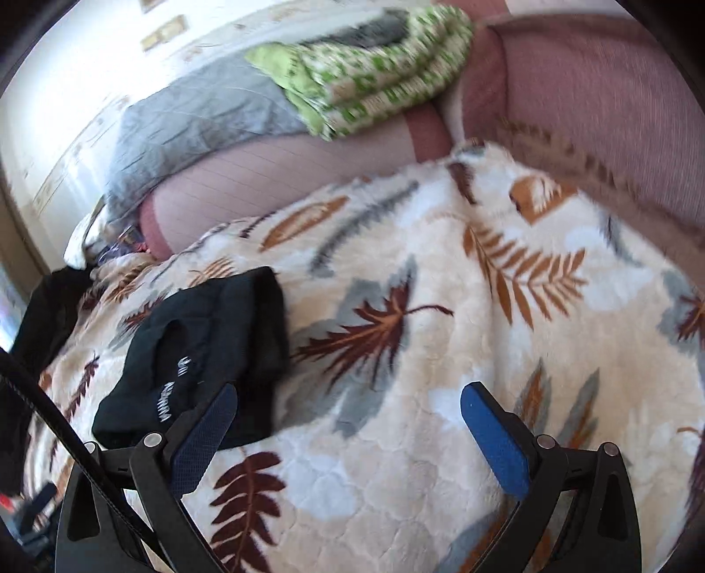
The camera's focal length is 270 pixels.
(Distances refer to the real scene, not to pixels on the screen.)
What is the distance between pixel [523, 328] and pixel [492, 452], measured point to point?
125 millimetres
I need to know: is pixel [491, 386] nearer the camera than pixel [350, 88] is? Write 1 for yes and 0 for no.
1
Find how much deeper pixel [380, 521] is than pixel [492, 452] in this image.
33 millimetres
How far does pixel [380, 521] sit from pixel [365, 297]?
180 millimetres
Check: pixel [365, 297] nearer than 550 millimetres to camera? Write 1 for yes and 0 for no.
1
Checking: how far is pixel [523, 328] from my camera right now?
167 millimetres
